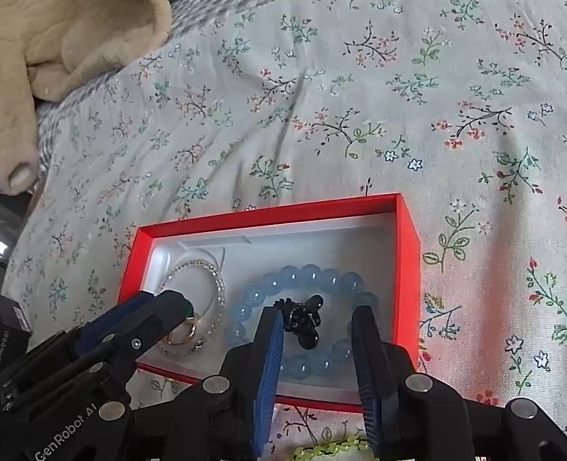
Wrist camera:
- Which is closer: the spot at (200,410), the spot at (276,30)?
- The spot at (200,410)
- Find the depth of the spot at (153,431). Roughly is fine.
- Roughly 3 inches
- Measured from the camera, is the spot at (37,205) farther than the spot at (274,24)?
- Yes
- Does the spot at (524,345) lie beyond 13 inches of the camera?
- No
